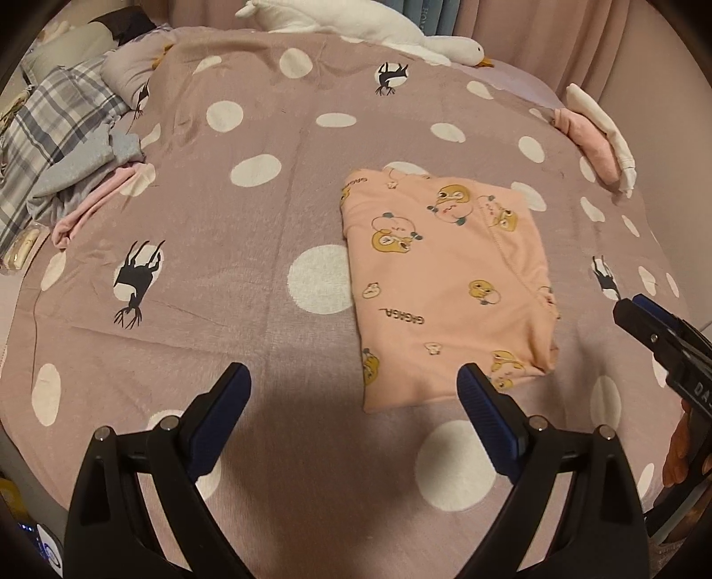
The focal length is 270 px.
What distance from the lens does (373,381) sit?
6.65 inches

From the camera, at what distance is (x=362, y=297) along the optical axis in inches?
7.62

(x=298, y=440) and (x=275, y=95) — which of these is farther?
(x=275, y=95)

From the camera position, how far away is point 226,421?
8.3cm

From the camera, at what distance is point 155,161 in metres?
0.305

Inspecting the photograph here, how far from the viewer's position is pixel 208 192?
280mm

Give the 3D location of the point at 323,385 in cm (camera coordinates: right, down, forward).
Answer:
(-2.3, 6.5, 18.2)

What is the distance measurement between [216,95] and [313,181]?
30.1 cm

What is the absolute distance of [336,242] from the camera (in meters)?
0.253

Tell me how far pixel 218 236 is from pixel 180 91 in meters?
0.402

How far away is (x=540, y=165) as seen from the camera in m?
0.418

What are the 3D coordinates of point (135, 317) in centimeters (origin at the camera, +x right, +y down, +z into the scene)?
(-20.1, 2.3, 18.8)

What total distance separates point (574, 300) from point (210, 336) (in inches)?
14.72

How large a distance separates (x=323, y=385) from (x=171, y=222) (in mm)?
244

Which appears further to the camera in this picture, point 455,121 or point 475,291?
point 455,121

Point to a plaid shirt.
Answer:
[48, 129]

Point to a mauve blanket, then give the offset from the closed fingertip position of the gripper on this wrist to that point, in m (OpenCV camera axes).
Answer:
(266, 285), offset (-0.075, -0.040, 0.090)

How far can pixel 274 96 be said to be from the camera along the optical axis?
1.285ft
